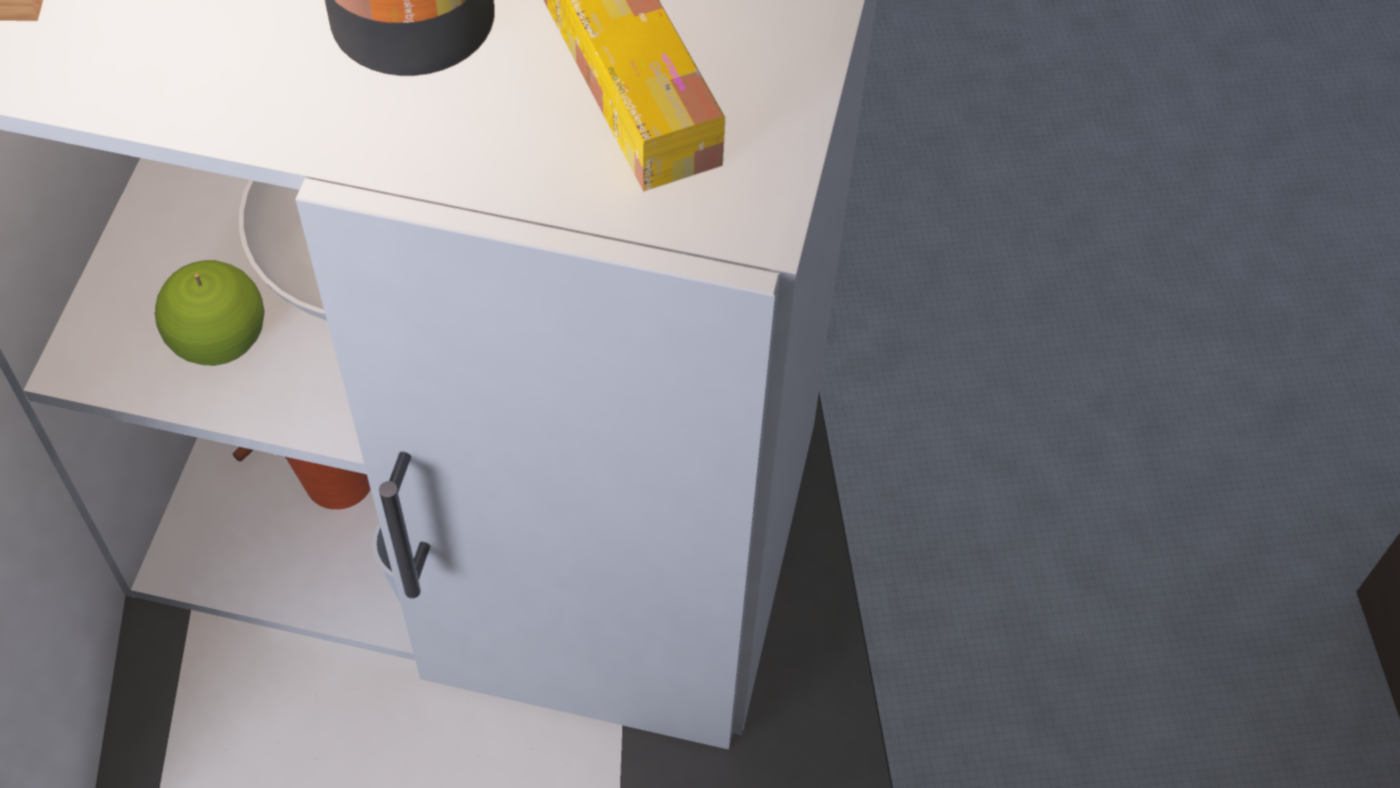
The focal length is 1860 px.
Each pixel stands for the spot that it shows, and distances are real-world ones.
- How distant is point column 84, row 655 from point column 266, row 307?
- Somewhere around 0.31 m.
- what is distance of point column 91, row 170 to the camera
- It's roughly 1.23 m from the lens.
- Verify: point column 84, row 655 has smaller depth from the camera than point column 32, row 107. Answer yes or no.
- No.
